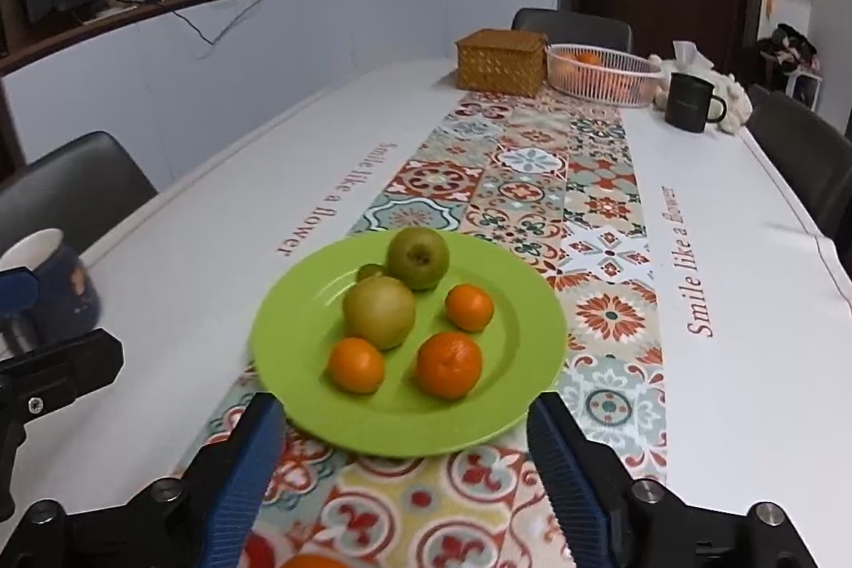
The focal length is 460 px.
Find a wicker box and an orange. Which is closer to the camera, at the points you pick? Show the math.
Wicker box: at (496, 61), depth ≈ 77.7 cm
Orange: at (446, 359), depth ≈ 26.3 cm
Compare the depths: 26.3 < 77.7
Closer: orange
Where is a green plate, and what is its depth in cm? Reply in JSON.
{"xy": [297, 322], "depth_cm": 32.7}
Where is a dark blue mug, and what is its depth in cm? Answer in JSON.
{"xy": [67, 309], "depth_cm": 30.4}
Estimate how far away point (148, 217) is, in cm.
49.4
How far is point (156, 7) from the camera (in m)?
0.89
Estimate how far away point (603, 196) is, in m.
0.49
